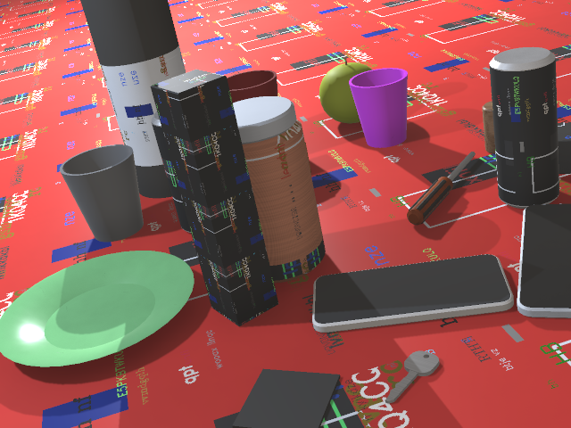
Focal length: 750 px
Input: Estimate the distance between the camera and the cup at column 382, row 105.
Options: 32.6 inches | 48.7 inches | 72.7 inches | 21.8 inches
Output: 32.6 inches
Input: Estimate the distance between the camera and the surface at column 128, row 197.
Options: 15.0 inches | 3.8 inches | 29.8 inches | 7.5 inches
Output: 29.8 inches
Input: Estimate the distance between the camera and the key at column 414, row 368.
Options: 12.4 inches | 19.8 inches
Output: 19.8 inches
Input: Estimate the distance between the camera and the phone at column 410, row 293.
Options: 11.9 inches | 22.5 inches | 80.2 inches | 42.5 inches
Output: 22.5 inches
